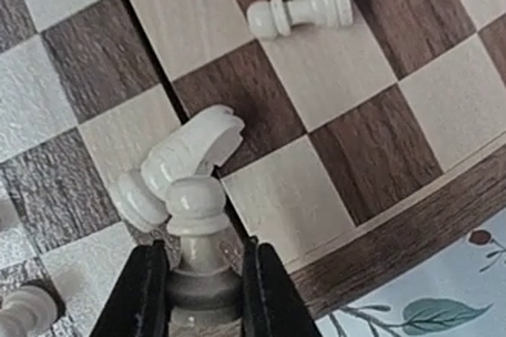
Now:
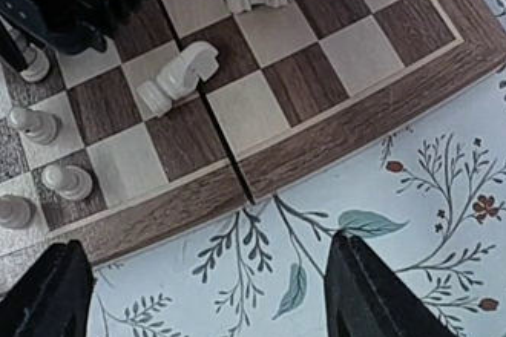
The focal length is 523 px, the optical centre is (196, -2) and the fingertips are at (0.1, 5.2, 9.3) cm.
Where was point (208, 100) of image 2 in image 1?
[225, 188]
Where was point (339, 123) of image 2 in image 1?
[427, 214]
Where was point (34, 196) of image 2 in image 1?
out of view
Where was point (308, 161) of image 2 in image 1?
[380, 274]
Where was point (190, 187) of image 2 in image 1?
[204, 319]
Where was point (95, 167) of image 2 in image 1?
[59, 286]
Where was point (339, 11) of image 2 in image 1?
[428, 28]
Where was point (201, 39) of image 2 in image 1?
[213, 95]
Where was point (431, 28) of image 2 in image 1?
out of view
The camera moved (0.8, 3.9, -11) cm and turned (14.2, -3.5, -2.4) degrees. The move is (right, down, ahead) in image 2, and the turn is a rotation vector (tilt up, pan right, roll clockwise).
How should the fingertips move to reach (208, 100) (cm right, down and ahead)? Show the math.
Match in image 1: (225, 188)
Lens distortion: small
With the camera's turn undone = (225, 188) rotated by (-14.2, 3.5, 2.4) degrees = (251, 357)
Disparity in y = 357 - 100 = 257 px
Pixels from centre = 357 - (-2) = 359 px
Depth = (focal length * move down - pixels from centre * move ahead) / disparity = (523 * 3.9 - 359 * (-11)) / 257 = (2039.7 - (-3949)) / 257 = 5988.7 / 257 = 23.3 cm
Right of the camera = (x - centre x) * depth / focal length = (208 - 196) * 23.3 / 523 = 0.5 cm
Down from the camera = (y - centre y) * depth / focal length = (100 - (-2)) * 23.3 / 523 = 4.5 cm
From the fingertips = (right, down, depth) - fingertips = (0.5, 4.5, 23.3) - (0.1, 5.2, 9.3) = (0.4, -0.7, 14.0) cm
If I closed now, would that point be between the fingertips? no
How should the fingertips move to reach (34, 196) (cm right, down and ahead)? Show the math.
Match in image 1: out of view, so can't triangulate
Depth: about 22.1 cm
Right of the camera: about -7.4 cm
Down from the camera: about 9.1 cm
From the fingertips = (right, down, depth) - fingertips = (-7.4, 9.1, 22.1) - (0.1, 5.2, 9.3) = (-7.5, 3.9, 12.8) cm
If I closed now, would that point be between the fingertips? no
